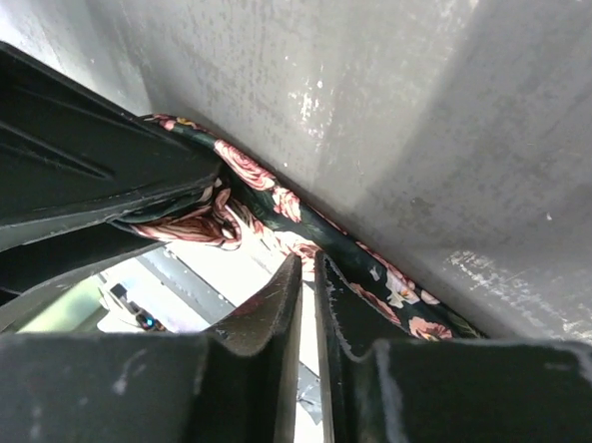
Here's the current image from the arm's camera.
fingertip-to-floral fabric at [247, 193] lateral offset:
Left 0.024m.
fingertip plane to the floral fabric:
0.019m.
